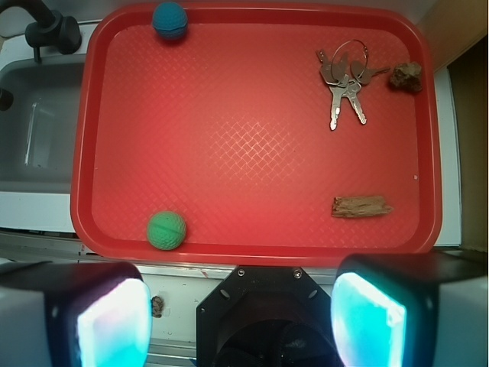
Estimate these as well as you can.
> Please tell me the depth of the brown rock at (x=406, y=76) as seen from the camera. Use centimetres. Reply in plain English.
The estimated depth of the brown rock at (x=406, y=76) from the camera is 26.5 centimetres.
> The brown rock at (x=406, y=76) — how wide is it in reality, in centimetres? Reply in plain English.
The real-world width of the brown rock at (x=406, y=76) is close to 3.4 centimetres.
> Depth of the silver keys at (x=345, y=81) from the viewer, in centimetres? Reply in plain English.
Measured from the camera, the silver keys at (x=345, y=81) is 29.1 centimetres away.
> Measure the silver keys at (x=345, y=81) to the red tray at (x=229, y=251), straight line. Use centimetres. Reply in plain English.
distance from the silver keys at (x=345, y=81) to the red tray at (x=229, y=251) is roughly 24.0 centimetres
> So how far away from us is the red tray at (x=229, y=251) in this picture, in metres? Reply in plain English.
Measured from the camera, the red tray at (x=229, y=251) is 0.274 metres away.
